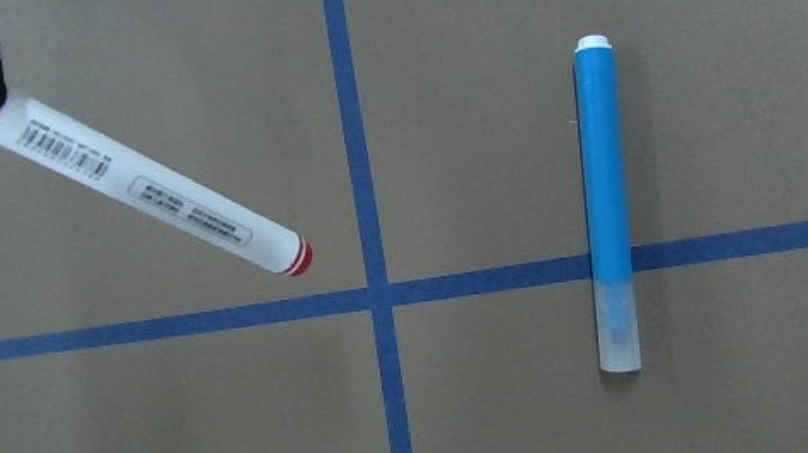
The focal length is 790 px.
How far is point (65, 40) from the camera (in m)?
0.420
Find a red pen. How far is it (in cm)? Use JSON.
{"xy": [152, 191], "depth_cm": 23.1}
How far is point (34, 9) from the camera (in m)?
0.428
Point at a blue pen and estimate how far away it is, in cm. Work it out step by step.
Pixel: (606, 183)
Edge pixels: (592, 36), (620, 374)
Size in pixels = √((620 − 592)² + (374 − 36)²) = 339 px
True size ≈ 13.4 cm
Depth = focal length × true size / size in pixels = 790 × 13.4 / 339 = 31.2 cm
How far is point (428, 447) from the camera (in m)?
0.339
